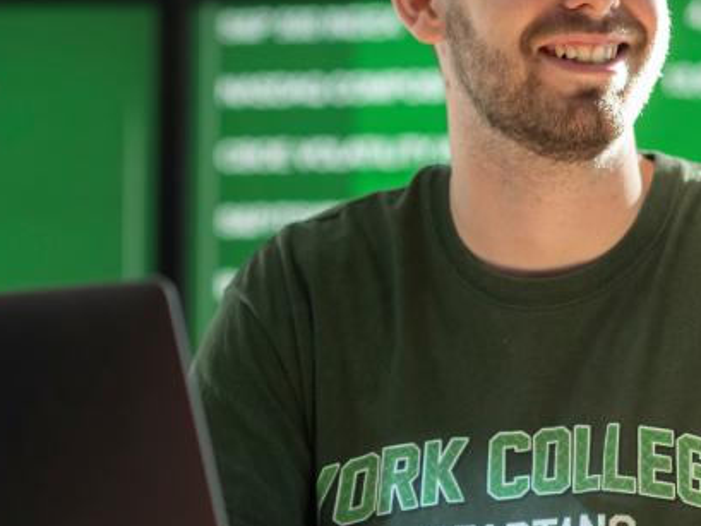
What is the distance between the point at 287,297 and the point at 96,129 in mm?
979

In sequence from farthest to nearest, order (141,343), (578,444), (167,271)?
(167,271)
(578,444)
(141,343)

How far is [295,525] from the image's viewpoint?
5.13ft

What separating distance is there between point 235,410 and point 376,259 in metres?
0.19

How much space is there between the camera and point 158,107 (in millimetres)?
2534

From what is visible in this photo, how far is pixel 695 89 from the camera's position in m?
2.48

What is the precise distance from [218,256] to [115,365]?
1501 millimetres

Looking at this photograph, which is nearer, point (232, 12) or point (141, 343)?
point (141, 343)

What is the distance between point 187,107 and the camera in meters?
2.53

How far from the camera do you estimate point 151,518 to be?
1032mm

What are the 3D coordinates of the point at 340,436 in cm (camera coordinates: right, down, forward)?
(-1, 14, 156)

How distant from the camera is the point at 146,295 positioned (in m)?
1.02

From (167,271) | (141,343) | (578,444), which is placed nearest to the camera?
(141,343)

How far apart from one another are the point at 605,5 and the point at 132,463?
0.68 metres

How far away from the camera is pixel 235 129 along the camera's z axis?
8.32 feet

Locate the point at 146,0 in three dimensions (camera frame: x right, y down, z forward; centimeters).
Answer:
(-28, -35, 255)

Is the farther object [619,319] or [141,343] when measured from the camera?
[619,319]

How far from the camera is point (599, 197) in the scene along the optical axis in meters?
1.58

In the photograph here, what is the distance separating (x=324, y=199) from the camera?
252 centimetres

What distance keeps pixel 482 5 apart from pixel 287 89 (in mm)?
962

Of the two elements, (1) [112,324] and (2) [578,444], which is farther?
(2) [578,444]

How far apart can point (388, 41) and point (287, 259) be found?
0.93 m

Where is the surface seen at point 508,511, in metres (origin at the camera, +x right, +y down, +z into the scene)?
(0.12, 0.19, 1.50)
